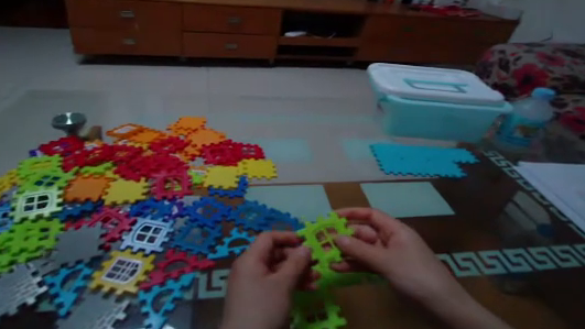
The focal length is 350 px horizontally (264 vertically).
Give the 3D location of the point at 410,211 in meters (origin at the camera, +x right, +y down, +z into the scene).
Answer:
(0.173, 0.085, 0.565)

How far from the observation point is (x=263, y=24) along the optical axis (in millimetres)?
1694

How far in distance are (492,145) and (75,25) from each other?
183.5 cm

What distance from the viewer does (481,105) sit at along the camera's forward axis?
25.72 inches

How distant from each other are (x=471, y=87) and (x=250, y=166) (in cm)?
50.2

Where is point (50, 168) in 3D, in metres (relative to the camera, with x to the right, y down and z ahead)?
(-0.344, 0.005, 0.517)

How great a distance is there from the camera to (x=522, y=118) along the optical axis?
2.179 ft

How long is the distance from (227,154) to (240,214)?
0.137 meters

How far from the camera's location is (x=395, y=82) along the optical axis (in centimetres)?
68.5

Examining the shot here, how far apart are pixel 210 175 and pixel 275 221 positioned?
0.135 m

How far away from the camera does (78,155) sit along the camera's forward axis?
1.803 ft

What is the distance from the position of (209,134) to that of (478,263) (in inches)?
17.90

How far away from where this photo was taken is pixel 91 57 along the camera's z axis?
67.18 inches

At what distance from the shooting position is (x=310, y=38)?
195.0 centimetres

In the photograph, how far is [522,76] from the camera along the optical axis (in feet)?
3.755

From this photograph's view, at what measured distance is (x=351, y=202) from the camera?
0.561 meters

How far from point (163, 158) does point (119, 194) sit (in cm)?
8.9

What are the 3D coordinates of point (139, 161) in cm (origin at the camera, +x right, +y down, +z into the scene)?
(-22.9, -0.8, 54.3)
